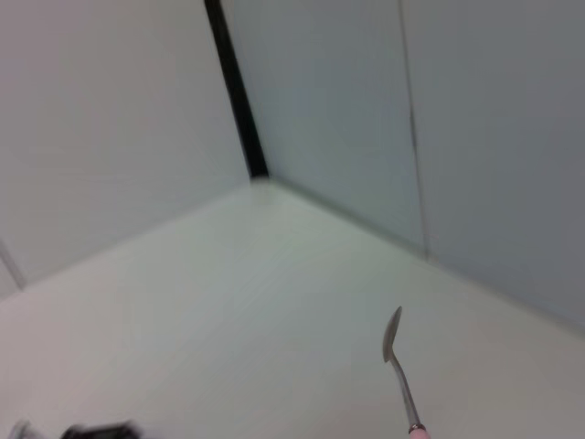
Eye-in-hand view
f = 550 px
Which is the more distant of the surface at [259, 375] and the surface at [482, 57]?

surface at [259, 375]

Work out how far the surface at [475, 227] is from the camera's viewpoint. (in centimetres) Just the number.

60.1

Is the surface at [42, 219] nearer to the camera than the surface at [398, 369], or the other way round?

surface at [398, 369]

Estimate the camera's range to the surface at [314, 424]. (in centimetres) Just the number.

51.4

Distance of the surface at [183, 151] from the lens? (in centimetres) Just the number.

89.9

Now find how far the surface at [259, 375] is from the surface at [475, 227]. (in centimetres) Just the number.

28.0

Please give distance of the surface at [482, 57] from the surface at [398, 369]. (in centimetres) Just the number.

30.3

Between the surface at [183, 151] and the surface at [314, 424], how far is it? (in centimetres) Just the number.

52.9

